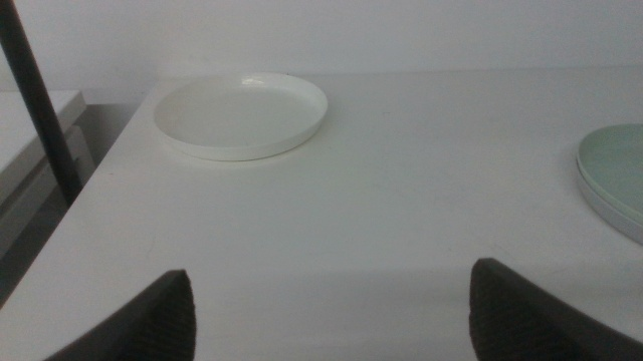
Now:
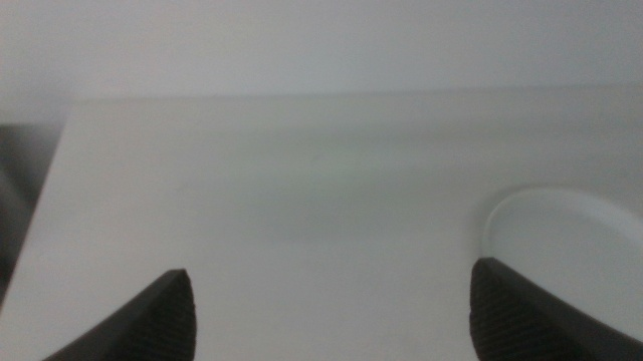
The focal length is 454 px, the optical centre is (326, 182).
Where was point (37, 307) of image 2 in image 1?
[102, 208]
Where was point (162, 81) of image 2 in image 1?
[237, 58]
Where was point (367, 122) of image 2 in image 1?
[435, 91]
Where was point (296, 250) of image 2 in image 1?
[365, 174]
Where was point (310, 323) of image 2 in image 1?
[381, 227]
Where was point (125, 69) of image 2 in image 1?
[205, 45]
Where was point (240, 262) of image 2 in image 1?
[306, 182]
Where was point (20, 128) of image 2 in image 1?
[106, 108]
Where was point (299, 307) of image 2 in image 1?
[369, 215]
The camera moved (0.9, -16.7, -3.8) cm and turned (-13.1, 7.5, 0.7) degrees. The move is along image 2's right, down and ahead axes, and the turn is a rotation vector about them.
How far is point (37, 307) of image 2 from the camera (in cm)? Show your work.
In image 1: (102, 208)
Lens distortion: small
Corrected for the turn = (102, 208) rotated by (13.1, -7.5, -0.7) degrees = (18, 105)
Shift in y = 105 - 307 = -202 px
Pixels from centre = 105 - 182 = -77 px
Depth = (focal length * move down - pixels from centre * move ahead) / shift = (454 * (-16.7) - (-77) * (-3.8)) / (-202) = (-7581.8 - 292.6) / (-202) = -7874.4 / (-202) = 39.0 cm
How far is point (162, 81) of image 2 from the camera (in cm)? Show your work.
In image 1: (237, 58)
Lens distortion: small
Corrected for the turn = (237, 58) rotated by (13.1, -7.5, -0.7) degrees = (158, -69)
Shift in y = -69 - 81 = -150 px
Pixels from centre = -69 - 182 = -251 px
Depth = (focal length * move down - pixels from centre * move ahead) / shift = (454 * (-16.7) - (-251) * (-3.8)) / (-150) = (-7581.8 - 953.8) / (-150) = -8535.6 / (-150) = 56.9 cm
